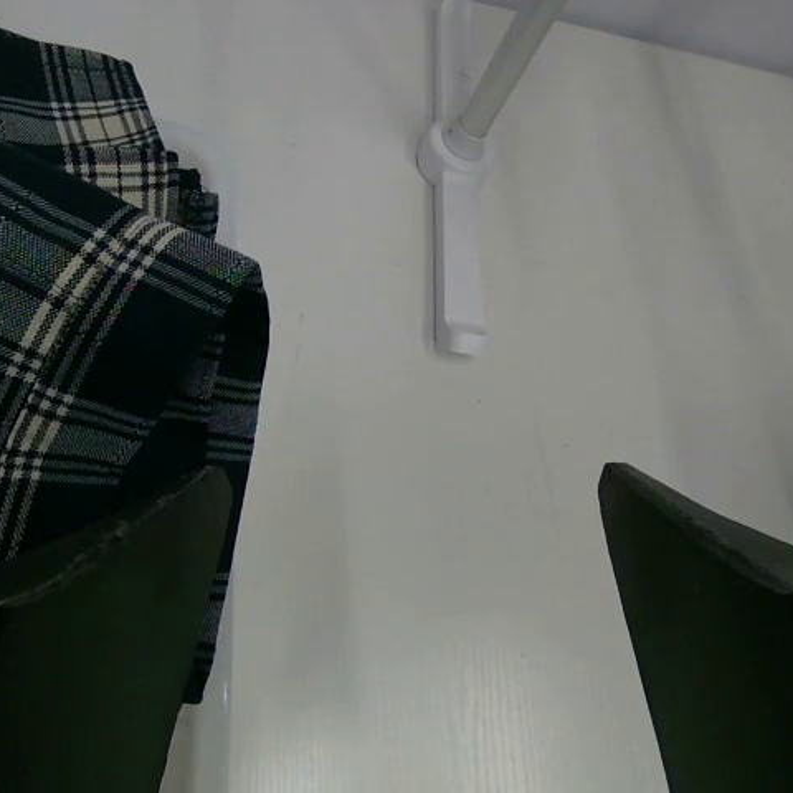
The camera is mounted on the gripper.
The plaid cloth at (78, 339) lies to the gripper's left.
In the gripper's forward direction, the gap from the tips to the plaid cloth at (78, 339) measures 0.059 metres.
